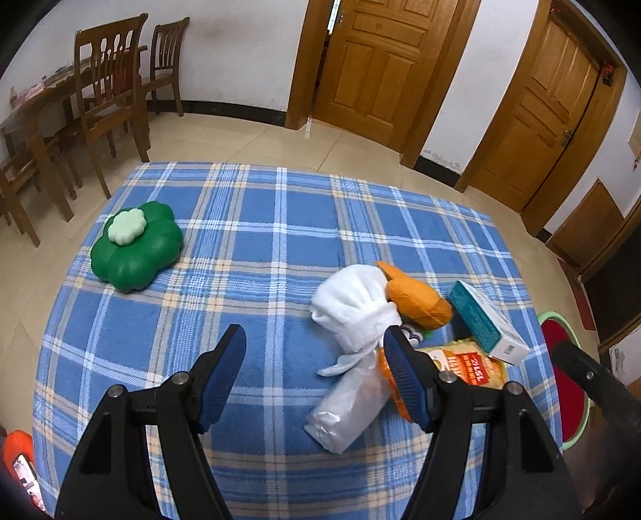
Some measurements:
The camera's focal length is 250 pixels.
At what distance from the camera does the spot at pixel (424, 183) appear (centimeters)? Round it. 150 cm.
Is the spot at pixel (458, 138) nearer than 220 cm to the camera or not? Yes.
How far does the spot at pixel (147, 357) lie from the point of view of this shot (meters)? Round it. 0.14 m.
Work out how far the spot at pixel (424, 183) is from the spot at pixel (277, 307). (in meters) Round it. 1.63 m.
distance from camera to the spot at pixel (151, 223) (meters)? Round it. 0.18 m.
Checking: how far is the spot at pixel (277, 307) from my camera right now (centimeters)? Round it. 18 cm.
